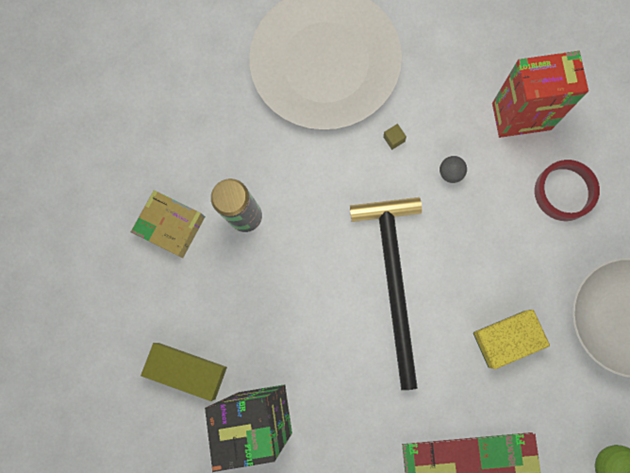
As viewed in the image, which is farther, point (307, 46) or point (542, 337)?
point (307, 46)

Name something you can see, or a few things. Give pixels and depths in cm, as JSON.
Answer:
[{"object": "ball", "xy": [453, 169], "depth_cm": 89.9}, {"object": "plate", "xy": [325, 58], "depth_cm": 98.3}, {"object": "hammer", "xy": [394, 276], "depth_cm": 89.3}]

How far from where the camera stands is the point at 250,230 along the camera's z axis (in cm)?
93.5

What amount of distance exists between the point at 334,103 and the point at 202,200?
0.266 metres

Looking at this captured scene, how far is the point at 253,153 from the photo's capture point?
0.966 m

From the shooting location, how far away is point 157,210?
0.929m

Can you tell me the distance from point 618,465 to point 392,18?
0.763 meters

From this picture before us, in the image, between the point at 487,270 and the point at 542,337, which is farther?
the point at 487,270

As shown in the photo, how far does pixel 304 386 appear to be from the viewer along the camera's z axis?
35.36 inches

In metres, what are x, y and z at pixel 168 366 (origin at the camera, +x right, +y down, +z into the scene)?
(-0.217, 0.192, 0.885)

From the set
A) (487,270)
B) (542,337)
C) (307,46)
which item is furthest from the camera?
(307,46)

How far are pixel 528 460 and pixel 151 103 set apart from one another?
80.8 cm

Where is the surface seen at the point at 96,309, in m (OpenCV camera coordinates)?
(-0.340, 0.113, 0.937)

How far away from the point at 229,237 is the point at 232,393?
239 mm

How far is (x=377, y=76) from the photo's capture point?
3.167 feet

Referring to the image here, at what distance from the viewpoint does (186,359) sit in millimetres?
885

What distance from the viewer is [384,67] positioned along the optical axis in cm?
96.4

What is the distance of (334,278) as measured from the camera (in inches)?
36.35
